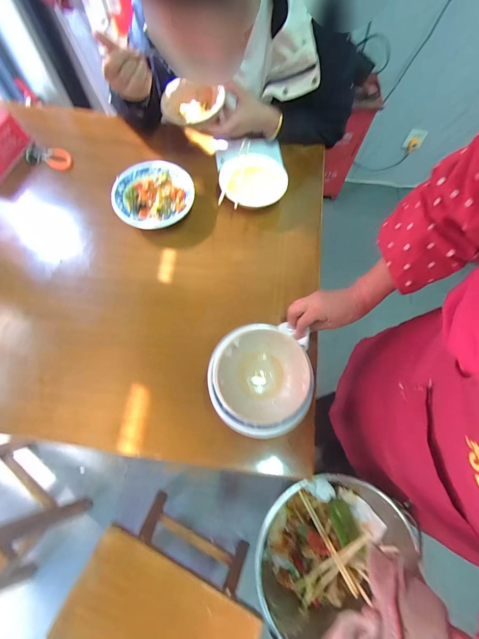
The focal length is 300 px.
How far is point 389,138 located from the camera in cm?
150.1

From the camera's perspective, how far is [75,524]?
109.0 centimetres

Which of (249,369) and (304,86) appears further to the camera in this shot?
(304,86)

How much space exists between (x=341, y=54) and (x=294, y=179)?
11.16 inches

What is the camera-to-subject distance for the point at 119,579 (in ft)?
2.216

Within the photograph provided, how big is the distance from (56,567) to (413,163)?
7.710ft

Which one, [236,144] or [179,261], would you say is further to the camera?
[236,144]

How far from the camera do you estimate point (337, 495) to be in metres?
0.597

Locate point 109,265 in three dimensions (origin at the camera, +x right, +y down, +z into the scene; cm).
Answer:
(-26.9, -11.1, 61.5)

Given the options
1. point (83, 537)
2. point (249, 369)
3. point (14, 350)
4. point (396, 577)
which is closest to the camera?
point (396, 577)

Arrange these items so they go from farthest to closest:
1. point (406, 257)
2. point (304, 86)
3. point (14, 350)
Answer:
point (304, 86) > point (14, 350) > point (406, 257)

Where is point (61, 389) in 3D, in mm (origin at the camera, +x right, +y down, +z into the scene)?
(-312, 122, 522)

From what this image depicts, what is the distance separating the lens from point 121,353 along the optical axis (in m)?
0.556

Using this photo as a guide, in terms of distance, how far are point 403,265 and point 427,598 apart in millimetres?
368

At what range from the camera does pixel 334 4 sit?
60.8 cm

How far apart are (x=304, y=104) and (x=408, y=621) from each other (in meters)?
0.914

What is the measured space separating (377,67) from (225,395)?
4.875 feet

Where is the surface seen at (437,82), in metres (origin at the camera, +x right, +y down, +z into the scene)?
(0.878, -1.051, 1.318)

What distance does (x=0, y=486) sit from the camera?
115.8cm

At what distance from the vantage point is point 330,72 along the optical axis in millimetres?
711

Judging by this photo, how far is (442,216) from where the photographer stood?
0.336 meters

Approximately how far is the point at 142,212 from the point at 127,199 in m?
0.049
